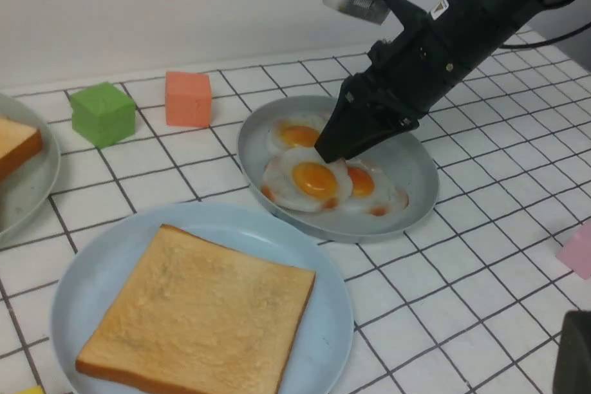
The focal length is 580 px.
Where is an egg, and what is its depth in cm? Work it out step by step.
Location: (306, 183)
Edge pixels: (265, 170), (352, 189)
Span in the image = sqrt((352 - 265)^2 + (189 - 170)^2) = 89 px
Actual span ≈ 8.5 cm
Depth = focal length * actual span / span in the image = 580 * 8.5 / 89 = 55.4 cm
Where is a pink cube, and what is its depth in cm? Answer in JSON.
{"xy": [590, 246], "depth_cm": 57.0}
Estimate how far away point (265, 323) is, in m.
0.400
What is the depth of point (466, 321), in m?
0.491
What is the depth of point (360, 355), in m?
0.432
